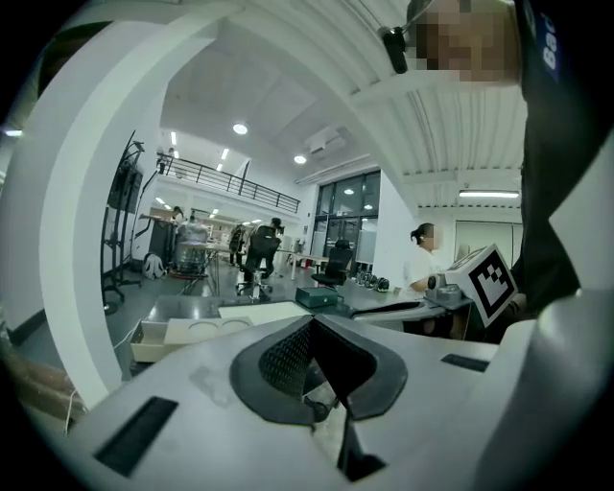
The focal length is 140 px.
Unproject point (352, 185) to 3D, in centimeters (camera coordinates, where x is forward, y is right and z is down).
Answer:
(614.8, 196.0, -268.5)

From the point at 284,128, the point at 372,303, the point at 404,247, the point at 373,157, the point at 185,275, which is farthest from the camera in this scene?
the point at 284,128

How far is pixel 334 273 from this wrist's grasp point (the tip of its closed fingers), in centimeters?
268.2

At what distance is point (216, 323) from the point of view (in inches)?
13.51

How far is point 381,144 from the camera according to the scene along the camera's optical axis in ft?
5.143

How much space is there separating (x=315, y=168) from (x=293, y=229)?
348.9cm

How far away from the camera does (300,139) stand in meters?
5.398

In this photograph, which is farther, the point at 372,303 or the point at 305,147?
the point at 305,147

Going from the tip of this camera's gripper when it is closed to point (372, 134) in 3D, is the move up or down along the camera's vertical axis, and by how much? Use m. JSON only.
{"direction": "up", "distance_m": 1.382}

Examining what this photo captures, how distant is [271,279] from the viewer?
350.9cm

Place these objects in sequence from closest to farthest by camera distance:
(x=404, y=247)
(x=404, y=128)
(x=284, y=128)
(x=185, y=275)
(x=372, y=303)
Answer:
1. (x=404, y=128)
2. (x=185, y=275)
3. (x=372, y=303)
4. (x=404, y=247)
5. (x=284, y=128)

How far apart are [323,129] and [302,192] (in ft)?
12.514

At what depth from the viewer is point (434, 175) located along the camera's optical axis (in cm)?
193.6

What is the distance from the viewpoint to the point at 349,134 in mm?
4643

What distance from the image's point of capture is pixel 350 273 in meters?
5.454

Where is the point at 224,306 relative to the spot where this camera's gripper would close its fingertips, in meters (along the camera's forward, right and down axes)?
(0.495, -0.414, 0.245)

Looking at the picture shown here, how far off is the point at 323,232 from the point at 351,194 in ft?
7.207

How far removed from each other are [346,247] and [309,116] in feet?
16.387

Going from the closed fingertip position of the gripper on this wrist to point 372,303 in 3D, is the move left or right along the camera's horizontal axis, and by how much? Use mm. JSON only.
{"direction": "right", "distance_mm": 1311}

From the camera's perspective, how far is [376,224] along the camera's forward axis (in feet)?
16.626

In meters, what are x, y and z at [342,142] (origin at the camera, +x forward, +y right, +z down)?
(4.969, 1.334, -4.073)

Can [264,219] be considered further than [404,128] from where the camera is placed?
Yes

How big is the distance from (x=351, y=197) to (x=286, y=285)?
4.813 m

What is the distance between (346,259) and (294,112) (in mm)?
5378

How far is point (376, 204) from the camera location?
5185 millimetres

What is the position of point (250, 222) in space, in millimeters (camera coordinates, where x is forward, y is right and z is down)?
(6418, -2731, -1051)

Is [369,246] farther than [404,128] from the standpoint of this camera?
Yes
